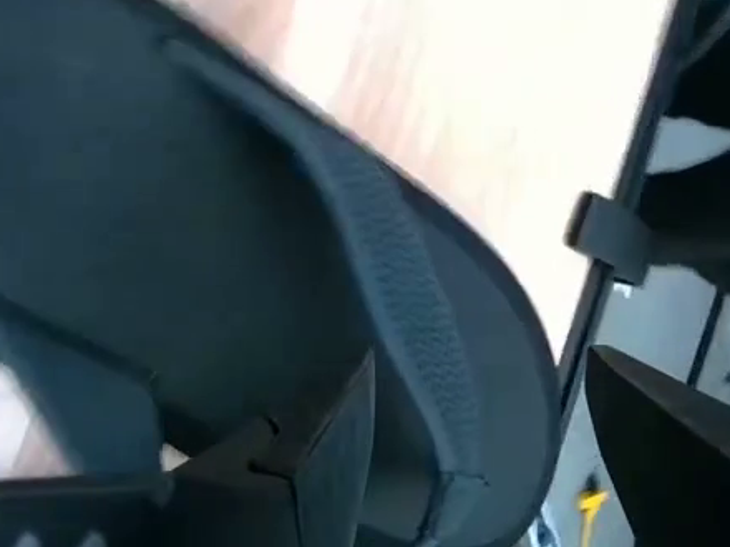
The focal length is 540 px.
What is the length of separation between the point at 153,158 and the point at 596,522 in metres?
1.940

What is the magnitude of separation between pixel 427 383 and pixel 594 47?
17.1cm

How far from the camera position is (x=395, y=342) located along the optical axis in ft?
0.425

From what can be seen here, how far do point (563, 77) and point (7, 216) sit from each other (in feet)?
0.632

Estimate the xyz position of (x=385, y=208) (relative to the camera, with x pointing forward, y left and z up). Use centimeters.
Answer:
(12.6, -0.5, 1.5)

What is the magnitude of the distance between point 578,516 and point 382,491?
1755mm

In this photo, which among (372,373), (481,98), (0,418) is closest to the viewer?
(372,373)

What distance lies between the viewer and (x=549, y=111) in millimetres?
211

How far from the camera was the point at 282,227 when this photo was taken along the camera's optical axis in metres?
0.142

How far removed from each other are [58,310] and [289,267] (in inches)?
2.06

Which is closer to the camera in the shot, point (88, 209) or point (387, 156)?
point (88, 209)

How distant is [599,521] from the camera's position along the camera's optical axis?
1.684 m

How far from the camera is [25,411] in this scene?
0.489 feet

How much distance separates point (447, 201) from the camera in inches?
7.65

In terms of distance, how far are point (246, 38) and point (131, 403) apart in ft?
0.336

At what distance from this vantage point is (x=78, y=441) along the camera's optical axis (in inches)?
4.91

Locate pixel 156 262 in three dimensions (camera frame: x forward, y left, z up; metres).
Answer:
(0.135, 0.049, 0.003)

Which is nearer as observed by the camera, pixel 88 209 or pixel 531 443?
pixel 88 209

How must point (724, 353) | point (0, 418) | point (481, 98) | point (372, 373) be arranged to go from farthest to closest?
point (724, 353) > point (481, 98) > point (0, 418) > point (372, 373)

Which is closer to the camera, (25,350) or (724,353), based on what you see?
(25,350)

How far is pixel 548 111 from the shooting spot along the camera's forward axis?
0.210 metres

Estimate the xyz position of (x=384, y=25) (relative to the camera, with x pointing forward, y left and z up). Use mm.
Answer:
(175, -7, 81)

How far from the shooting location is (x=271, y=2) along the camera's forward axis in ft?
0.521
